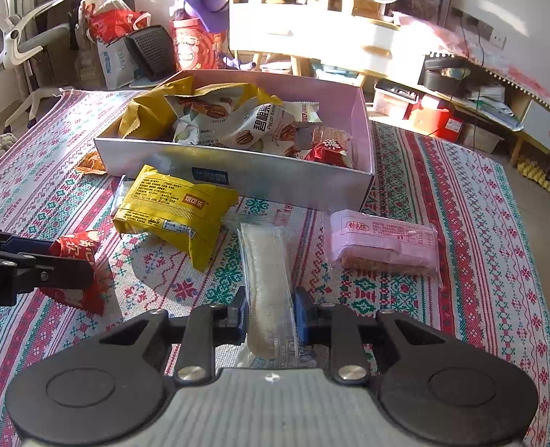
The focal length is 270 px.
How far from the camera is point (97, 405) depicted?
3.7 cm

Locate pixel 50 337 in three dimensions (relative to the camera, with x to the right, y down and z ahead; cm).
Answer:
(-15.9, 8.0, 13.1)

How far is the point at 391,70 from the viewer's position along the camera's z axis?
868mm

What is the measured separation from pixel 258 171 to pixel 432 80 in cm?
101.7

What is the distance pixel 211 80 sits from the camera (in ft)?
1.105

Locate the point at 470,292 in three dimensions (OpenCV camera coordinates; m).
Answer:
(0.159, 0.055, 0.174)

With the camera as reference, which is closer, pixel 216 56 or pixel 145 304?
pixel 145 304

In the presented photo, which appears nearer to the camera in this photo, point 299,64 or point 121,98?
point 121,98

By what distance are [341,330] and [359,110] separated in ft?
0.899

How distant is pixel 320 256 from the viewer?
0.627 ft

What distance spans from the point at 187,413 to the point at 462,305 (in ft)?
0.679

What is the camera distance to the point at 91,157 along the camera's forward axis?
9.76 inches

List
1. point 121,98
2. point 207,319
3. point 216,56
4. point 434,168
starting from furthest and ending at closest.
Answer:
point 216,56 > point 121,98 > point 434,168 > point 207,319

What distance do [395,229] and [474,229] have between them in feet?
0.407

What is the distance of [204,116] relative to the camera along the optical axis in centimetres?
21.0

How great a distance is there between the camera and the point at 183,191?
0.577ft

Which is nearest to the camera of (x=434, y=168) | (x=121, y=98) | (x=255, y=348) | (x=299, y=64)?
(x=255, y=348)

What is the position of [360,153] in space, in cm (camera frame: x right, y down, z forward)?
(8.0, -6.6, 24.1)

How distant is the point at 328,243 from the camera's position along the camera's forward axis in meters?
0.199

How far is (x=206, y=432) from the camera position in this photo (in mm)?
37

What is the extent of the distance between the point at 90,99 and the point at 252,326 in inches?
19.70

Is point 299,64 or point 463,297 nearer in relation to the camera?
point 463,297

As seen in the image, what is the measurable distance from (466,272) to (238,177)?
0.683 feet
